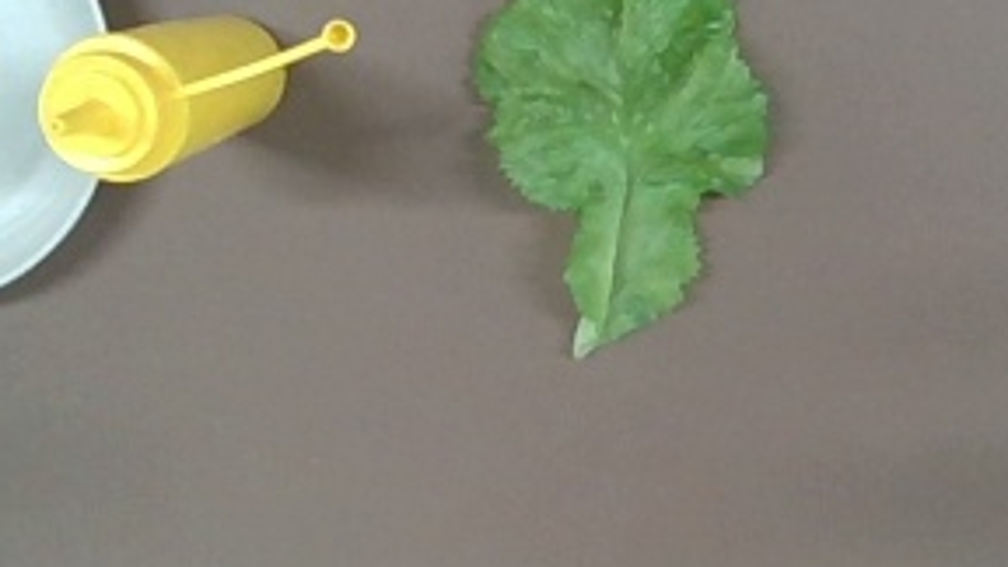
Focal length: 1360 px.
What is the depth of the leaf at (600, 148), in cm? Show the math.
Actual span ≈ 11.1 cm
Endpoints: (512, 184), (762, 85)
Span in the image = sqrt((762 - 512)^2 + (184 - 85)^2) = 269 px
Distance = focal length * actual span / span in the image = 1360 * 11.1 / 269 = 56.1 cm
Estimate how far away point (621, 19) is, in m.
0.551
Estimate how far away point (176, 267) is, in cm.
58.9
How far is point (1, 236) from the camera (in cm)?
57.5
